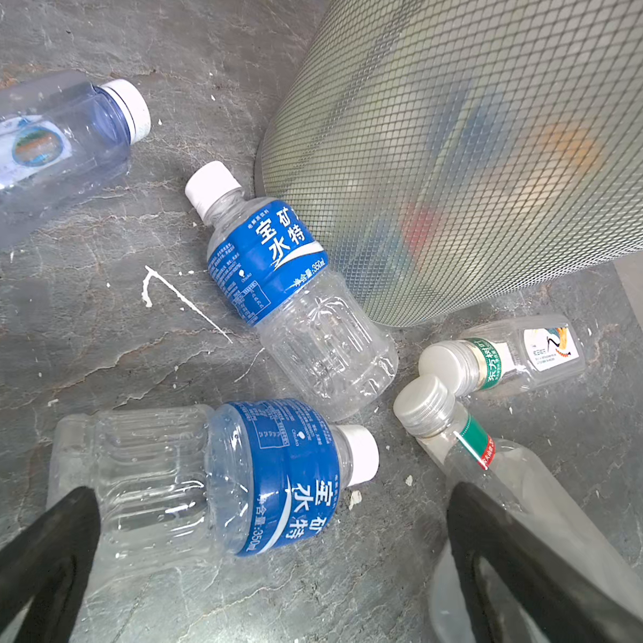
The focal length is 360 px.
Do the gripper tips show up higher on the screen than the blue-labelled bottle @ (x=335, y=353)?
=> No.
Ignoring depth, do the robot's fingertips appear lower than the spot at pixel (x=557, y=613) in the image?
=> No.
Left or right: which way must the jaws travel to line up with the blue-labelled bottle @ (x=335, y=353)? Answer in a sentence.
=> In this image, the blue-labelled bottle @ (x=335, y=353) sits on the gripper's right.
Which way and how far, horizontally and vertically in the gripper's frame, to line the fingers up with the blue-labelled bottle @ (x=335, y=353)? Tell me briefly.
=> You'd move 35 millimetres right and 25 millimetres down.
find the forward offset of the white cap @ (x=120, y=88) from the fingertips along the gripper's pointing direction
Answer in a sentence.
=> Projected onto the approach axis, the distance from the fingertips to the white cap @ (x=120, y=88) comes to 179 millimetres.
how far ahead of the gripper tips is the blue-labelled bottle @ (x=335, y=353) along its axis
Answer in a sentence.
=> The approach-axis offset between the TCP and the blue-labelled bottle @ (x=335, y=353) is 107 millimetres.
